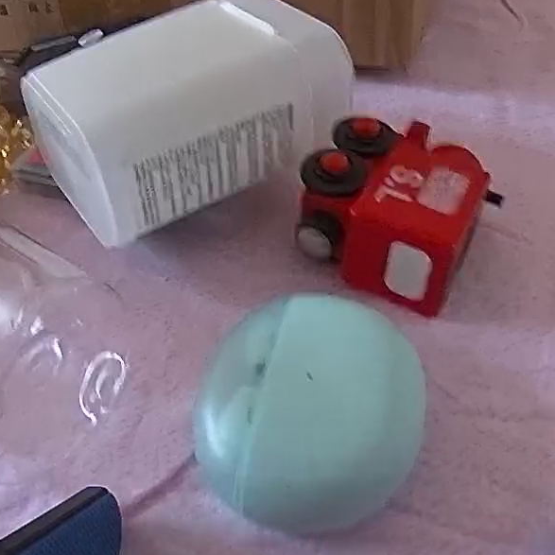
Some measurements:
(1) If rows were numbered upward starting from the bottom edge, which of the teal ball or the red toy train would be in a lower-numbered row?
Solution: the teal ball
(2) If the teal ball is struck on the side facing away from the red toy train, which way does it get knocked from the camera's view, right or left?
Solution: right
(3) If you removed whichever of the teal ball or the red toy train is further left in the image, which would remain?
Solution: the red toy train
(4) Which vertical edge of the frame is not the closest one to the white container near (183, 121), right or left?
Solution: right
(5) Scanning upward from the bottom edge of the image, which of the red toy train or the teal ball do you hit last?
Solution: the red toy train
